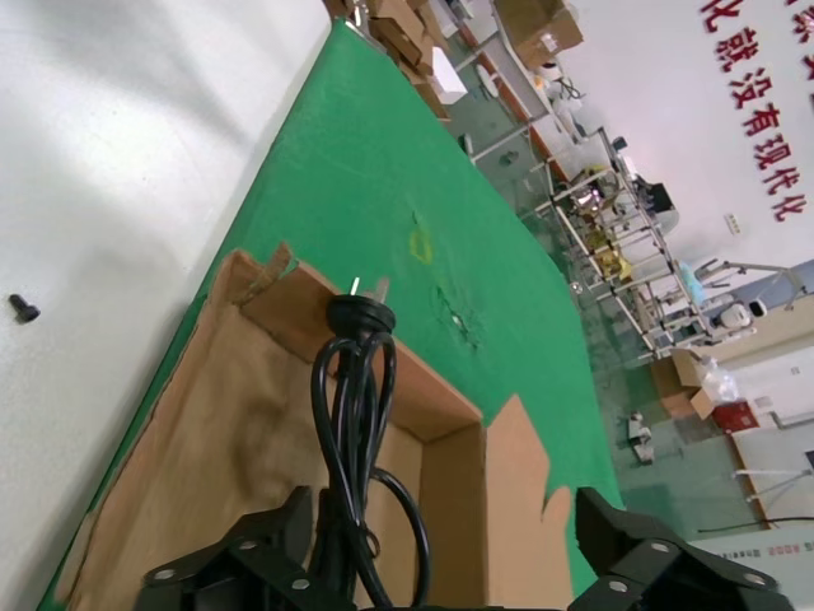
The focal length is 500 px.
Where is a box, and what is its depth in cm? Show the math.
Location: (677, 378)
Edges: (668, 357), (691, 413)
Size in pixels = √((691 − 668)² + (413 − 357)²) = 61 px
Real size ≈ 58.8 cm
Distance from the camera = focal length × real size ÷ size in pixels = 500 × 58.8 ÷ 61 = 482.0 cm
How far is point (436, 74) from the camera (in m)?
1.686
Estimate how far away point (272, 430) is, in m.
0.271
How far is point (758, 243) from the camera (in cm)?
512.3
